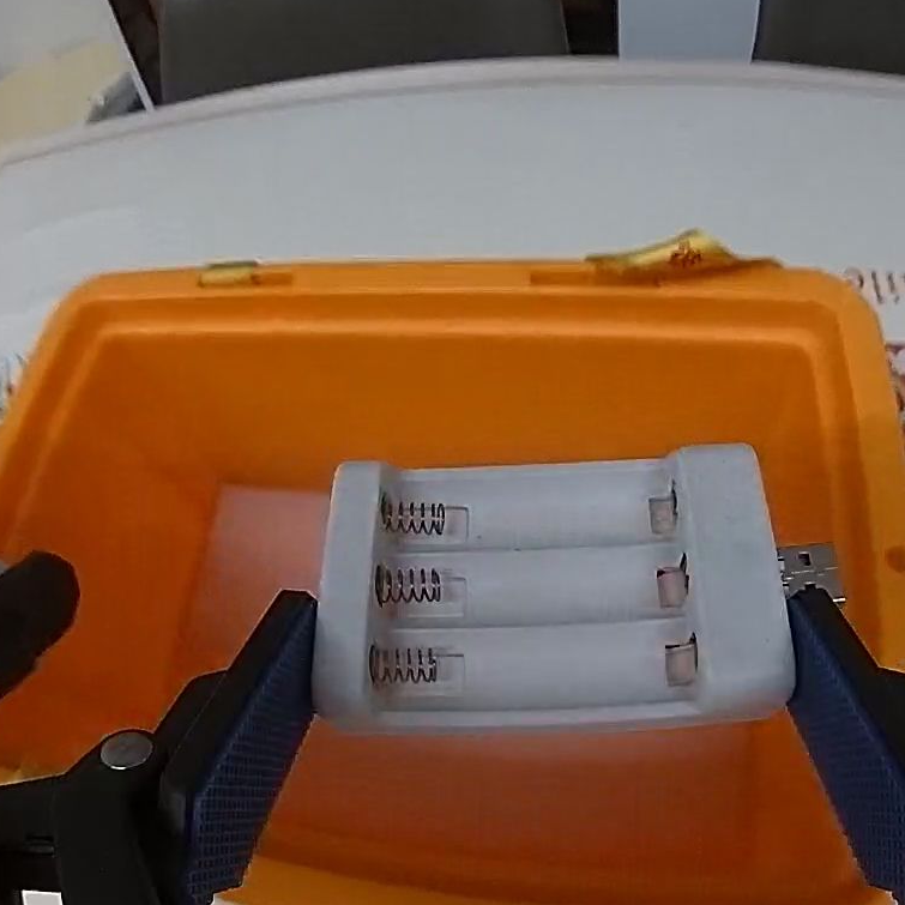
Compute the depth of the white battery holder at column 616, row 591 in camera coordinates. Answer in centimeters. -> 12.0 cm
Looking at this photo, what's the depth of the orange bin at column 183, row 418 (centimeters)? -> 29.1 cm
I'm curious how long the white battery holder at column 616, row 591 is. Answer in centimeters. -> 7.3 cm
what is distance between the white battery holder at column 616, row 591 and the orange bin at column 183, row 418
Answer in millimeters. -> 242 mm
